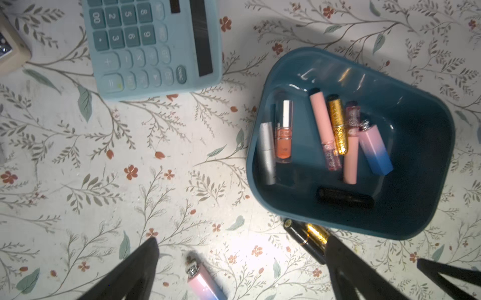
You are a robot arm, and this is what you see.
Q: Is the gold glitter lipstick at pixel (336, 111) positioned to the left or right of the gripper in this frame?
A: right
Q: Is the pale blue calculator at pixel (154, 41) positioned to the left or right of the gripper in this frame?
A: left
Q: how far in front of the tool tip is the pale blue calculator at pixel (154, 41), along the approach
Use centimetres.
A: 15.2cm
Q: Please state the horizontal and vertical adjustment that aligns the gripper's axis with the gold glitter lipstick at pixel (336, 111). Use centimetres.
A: 13.1cm to the right; 2.8cm up
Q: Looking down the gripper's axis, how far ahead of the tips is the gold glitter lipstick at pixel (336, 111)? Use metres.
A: 0.164m
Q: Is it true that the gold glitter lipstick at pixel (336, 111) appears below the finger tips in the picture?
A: no
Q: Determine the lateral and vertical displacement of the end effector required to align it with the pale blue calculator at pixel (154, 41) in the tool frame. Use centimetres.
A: 9.4cm to the left; 10.5cm up
